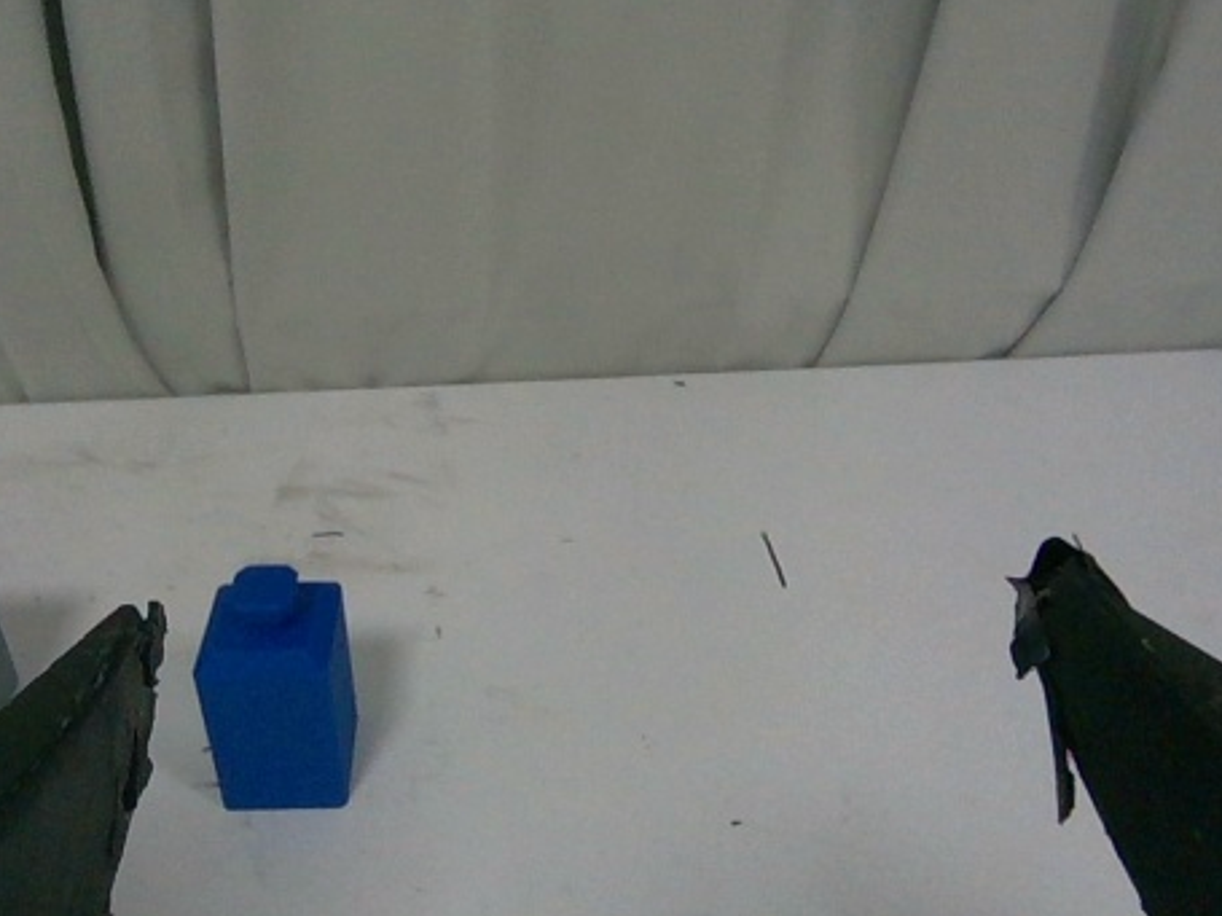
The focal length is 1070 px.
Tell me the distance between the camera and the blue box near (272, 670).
Approximately 0.35 metres.
